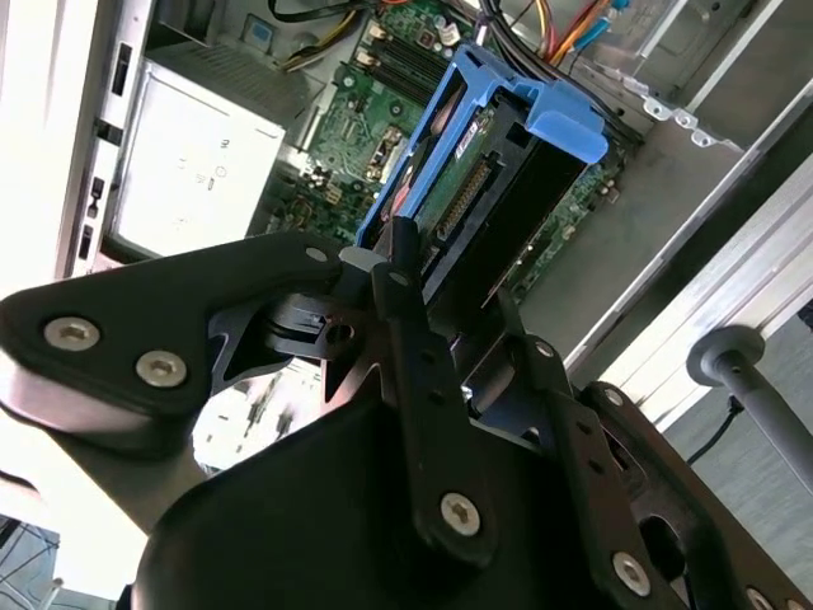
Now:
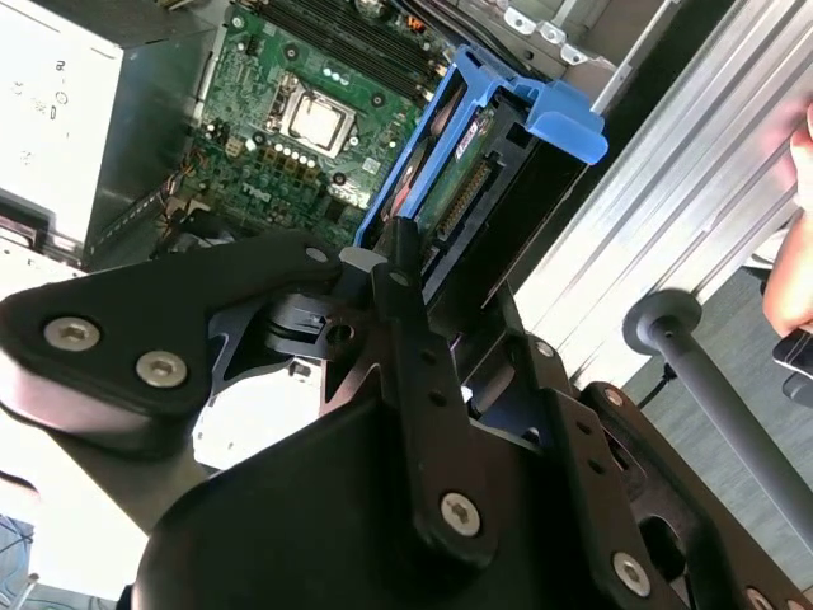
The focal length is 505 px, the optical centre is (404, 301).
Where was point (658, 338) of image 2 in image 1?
[724, 372]
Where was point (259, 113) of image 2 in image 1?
[360, 164]
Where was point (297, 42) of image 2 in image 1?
[403, 100]
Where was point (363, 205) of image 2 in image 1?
hidden
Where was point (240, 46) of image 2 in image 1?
[350, 104]
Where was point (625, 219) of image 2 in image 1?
hidden
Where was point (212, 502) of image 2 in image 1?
on the gripper
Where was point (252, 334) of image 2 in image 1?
on the gripper
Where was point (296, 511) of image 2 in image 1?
on the gripper
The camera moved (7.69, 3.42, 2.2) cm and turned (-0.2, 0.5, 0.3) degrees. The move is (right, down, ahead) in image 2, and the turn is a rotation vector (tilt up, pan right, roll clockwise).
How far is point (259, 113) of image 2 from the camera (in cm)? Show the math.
In image 1: (360, 164)
Lens distortion: small
With the camera's turn undone = (360, 164) rotated by (0.2, -0.5, -0.3) degrees = (355, 162)
Parallax in x = 355 − 259 = 96 px
Pixels from centre = 355 − 404 = -49 px
Depth = (focal length × move right − pixels from centre × move ahead) / parallax = (505 × 7.69 − (-49) × 2.2) / 96 = (3883.45 − (-107.8)) / 96 = 3991.25 / 96 = 41.6 cm
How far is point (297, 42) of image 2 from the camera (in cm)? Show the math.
In image 1: (403, 100)
Lens distortion: small
With the camera's turn undone = (403, 100) rotated by (0.2, -0.5, -0.3) degrees = (398, 98)
Parallax in x = 398 − 297 = 101 px
Pixels from centre = 398 − 404 = -6 px
Depth = (focal length × move right − pixels from centre × move ahead) / parallax = (505 × 7.69 − (-6) × 2.2) / 101 = (3883.45 − (-13.2)) / 101 = 3896.65 / 101 = 38.6 cm
